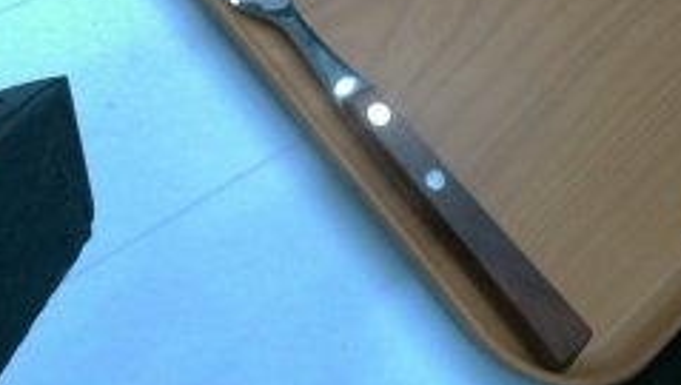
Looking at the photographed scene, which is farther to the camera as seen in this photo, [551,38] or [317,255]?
[551,38]

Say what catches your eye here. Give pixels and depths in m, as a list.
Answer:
- fork (360, 98): 0.197 m

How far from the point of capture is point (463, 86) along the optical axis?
0.685ft

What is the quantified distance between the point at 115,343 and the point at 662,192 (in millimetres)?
175

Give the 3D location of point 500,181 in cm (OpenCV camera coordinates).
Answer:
(5.1, -0.4, 19.7)

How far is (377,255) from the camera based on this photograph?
18.5 centimetres

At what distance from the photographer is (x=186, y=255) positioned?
17.6cm

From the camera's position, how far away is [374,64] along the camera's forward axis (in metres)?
0.208

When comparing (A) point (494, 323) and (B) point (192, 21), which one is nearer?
(A) point (494, 323)

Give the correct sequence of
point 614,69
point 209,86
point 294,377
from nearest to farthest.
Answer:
point 294,377, point 209,86, point 614,69

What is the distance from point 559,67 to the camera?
21.8 centimetres

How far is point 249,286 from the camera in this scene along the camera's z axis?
17.5 centimetres

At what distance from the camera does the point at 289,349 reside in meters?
0.170

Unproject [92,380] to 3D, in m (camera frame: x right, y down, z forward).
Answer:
(-0.063, 0.047, 0.159)

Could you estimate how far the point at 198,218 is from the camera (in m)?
0.181

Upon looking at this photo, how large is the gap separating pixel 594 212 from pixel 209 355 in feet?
0.411

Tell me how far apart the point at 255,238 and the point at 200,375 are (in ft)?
0.131

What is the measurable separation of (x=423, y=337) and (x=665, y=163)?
106 millimetres
